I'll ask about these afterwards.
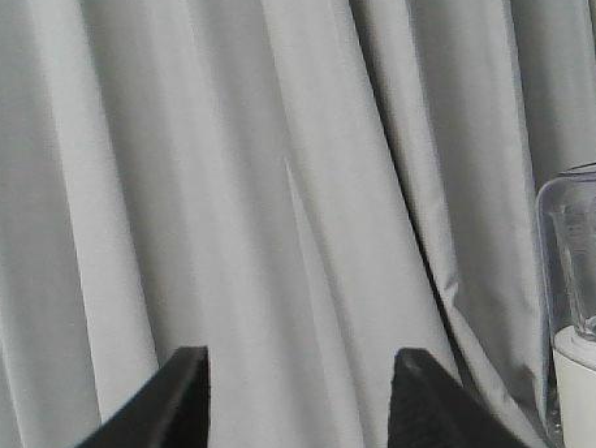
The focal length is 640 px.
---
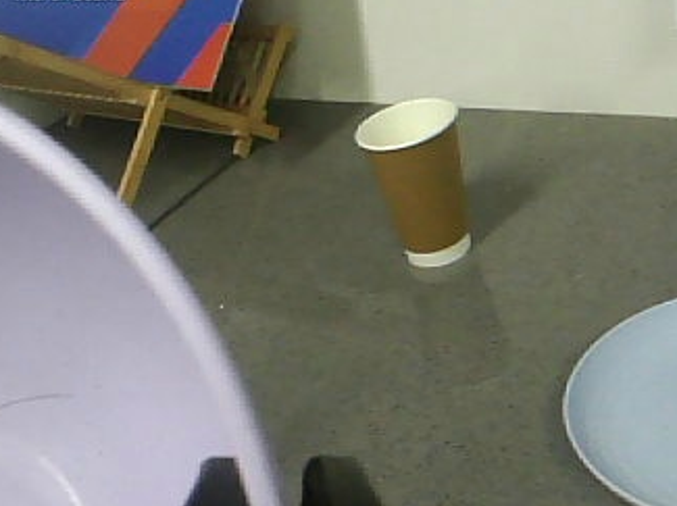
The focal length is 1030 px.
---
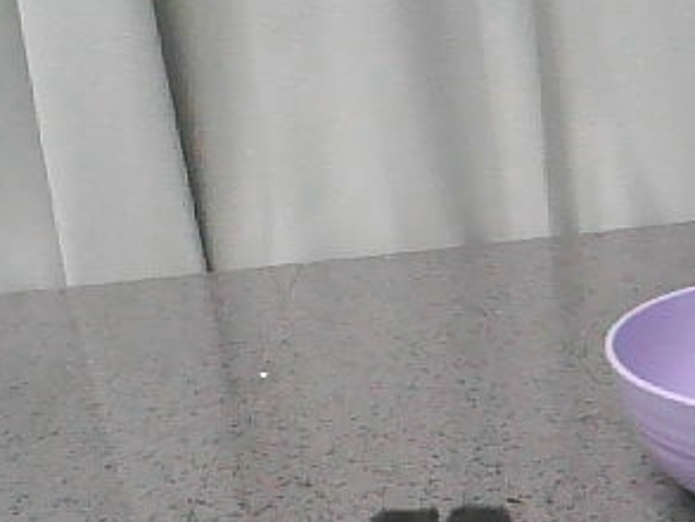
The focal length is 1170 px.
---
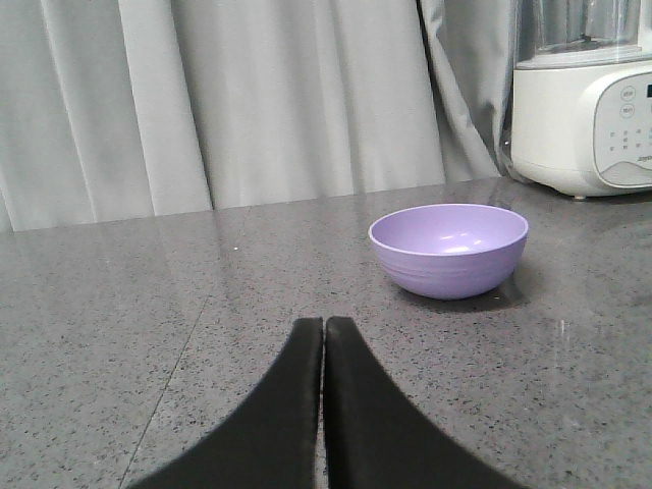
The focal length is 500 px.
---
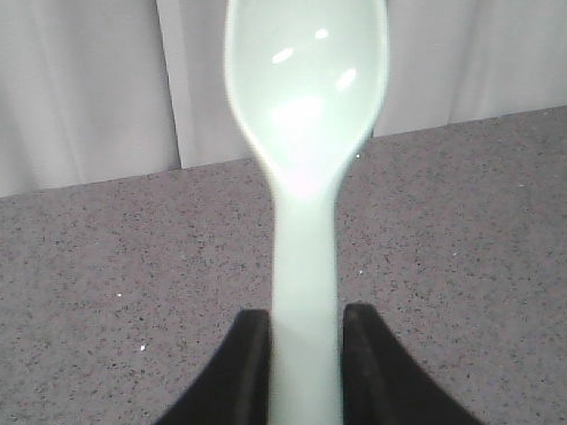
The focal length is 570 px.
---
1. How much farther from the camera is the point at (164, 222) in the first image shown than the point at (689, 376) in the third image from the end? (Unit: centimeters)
35.1
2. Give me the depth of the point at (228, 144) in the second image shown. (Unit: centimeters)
132.2
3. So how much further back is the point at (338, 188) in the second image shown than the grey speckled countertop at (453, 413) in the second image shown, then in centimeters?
36.9
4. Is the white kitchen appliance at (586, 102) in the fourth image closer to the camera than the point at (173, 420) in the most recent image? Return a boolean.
False
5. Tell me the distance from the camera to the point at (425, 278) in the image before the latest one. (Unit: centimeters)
41.6
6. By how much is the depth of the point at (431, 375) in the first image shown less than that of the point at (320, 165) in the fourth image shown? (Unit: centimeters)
71.0
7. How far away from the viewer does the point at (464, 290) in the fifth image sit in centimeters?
49.7
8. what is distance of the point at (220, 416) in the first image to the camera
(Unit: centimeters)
83.6
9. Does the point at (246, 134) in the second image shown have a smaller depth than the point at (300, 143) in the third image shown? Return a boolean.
False
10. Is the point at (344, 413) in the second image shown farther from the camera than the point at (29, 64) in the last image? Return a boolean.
True
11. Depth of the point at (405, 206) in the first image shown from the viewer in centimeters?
77.5
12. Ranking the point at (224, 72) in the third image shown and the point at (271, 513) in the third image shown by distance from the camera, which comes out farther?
point at (224, 72) in the third image shown
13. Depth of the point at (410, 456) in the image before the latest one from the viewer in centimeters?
6.6
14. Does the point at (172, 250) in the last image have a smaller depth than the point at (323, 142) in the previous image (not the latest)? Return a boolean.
True
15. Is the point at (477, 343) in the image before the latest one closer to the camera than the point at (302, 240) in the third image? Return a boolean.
True
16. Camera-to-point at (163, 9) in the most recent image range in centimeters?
51.4
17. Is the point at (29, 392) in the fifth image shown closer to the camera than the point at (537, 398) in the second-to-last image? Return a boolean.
False
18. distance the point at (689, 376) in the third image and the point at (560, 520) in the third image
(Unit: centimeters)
8.7
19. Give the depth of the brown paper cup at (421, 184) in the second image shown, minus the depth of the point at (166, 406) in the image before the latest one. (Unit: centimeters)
57.0
